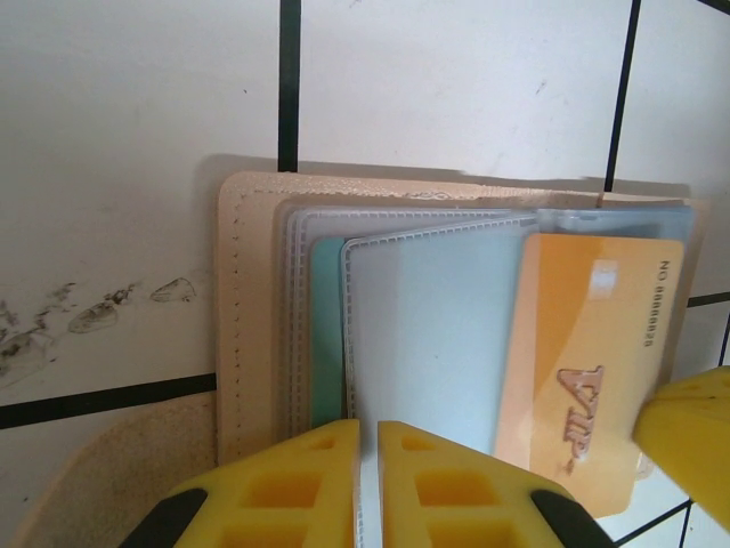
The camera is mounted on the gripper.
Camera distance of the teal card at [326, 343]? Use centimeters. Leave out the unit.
8.9
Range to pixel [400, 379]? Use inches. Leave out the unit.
3.9
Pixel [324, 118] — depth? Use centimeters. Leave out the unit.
8.6
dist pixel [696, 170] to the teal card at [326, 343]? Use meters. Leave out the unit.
0.147
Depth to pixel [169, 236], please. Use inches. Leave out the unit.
3.0
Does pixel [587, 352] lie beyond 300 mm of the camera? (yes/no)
no
